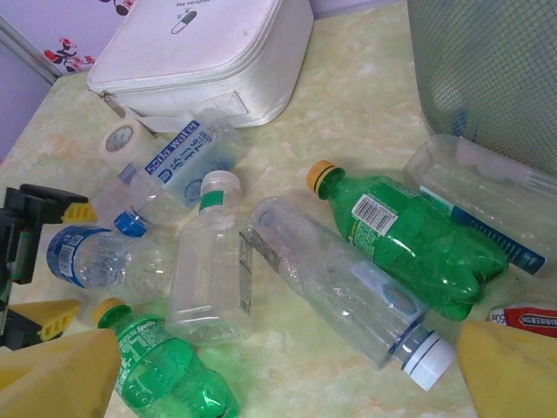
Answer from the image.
> A hand reaching in from which edge of the photo is less likely to knock the green bottle at 409,235, left or right?
A) left B) right
A) left
> With the camera held level facing south, which way from centre lies the green bottle at 409,235, west or east?
A) east B) west
B) west
